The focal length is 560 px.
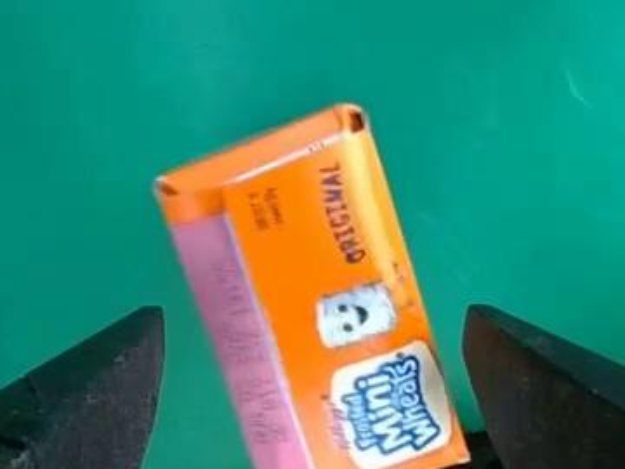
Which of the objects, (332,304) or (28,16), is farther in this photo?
(28,16)

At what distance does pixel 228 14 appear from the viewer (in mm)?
211

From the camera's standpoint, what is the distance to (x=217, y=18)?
21.1 centimetres

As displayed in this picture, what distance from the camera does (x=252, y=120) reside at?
0.708 feet

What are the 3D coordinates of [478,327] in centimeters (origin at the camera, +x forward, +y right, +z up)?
(10.3, 3.0, -1.7)

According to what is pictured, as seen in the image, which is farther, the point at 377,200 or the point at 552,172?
the point at 552,172

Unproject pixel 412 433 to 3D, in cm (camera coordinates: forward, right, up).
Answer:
(10.5, 1.8, -3.6)

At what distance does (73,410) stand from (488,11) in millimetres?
202

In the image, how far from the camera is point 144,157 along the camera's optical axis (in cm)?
21.7

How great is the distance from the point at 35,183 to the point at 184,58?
0.253ft

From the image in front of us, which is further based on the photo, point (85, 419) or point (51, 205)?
point (51, 205)

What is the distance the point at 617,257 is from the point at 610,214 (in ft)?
0.056

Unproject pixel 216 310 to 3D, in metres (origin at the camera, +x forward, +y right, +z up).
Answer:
(0.103, -0.018, -0.014)

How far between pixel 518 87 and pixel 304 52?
0.081 metres

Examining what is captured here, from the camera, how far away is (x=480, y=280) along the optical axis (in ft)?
0.738

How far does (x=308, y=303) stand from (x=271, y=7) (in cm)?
14.7

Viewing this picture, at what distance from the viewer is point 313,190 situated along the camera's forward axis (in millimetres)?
98

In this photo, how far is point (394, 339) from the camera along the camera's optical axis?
10.2cm

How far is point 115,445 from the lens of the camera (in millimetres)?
79

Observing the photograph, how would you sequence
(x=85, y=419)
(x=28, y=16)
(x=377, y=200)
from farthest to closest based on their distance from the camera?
(x=28, y=16) > (x=377, y=200) > (x=85, y=419)

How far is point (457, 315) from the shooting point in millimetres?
227

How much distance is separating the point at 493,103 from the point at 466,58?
20mm

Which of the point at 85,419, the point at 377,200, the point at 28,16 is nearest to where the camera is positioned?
the point at 85,419
